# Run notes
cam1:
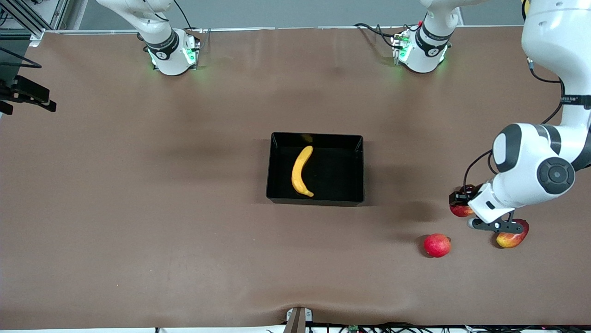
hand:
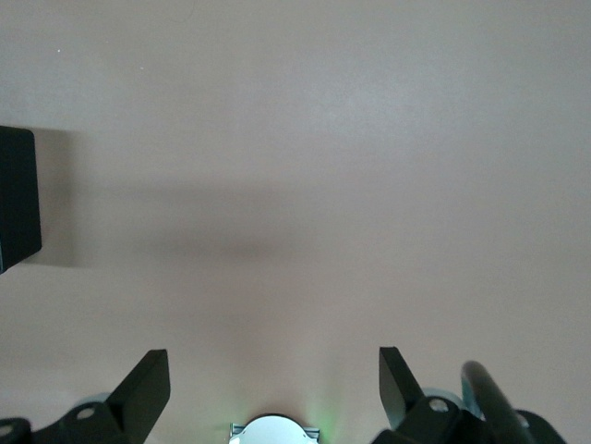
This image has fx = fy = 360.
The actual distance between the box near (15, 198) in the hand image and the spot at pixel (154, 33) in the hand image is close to 35.3 centimeters.
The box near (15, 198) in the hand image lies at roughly 57.8 centimeters from the camera.
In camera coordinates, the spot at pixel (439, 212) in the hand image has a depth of 63.5 centimeters.
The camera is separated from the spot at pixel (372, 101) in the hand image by 59.4 centimeters.
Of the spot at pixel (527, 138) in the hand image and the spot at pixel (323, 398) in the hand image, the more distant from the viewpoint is the spot at pixel (323, 398) in the hand image.
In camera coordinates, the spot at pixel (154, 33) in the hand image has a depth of 57.8 centimeters.
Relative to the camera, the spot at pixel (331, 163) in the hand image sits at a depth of 61.9 centimeters.
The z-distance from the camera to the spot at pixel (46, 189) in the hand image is 64.4 centimeters.
